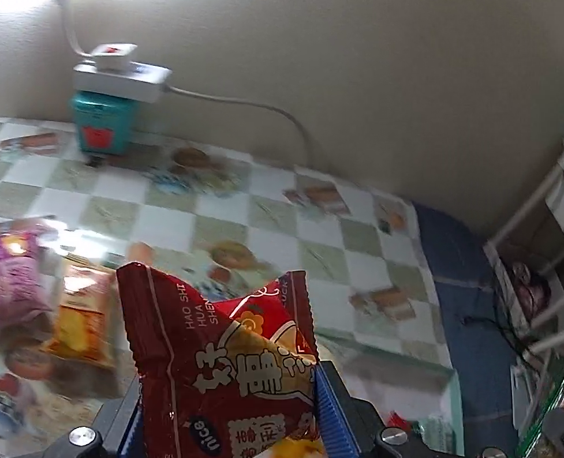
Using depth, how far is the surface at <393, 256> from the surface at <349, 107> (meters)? 0.223 metres
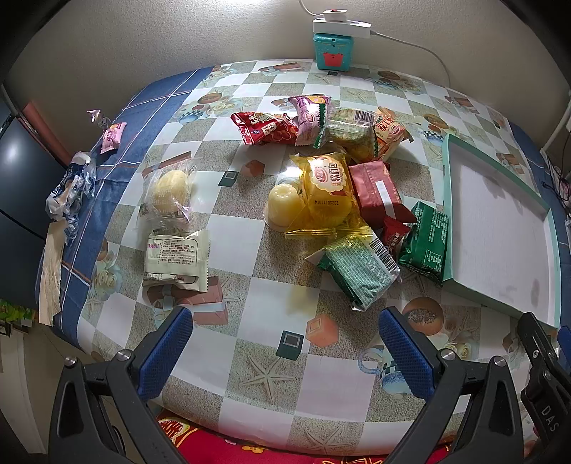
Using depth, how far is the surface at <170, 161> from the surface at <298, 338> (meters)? 0.296 metres
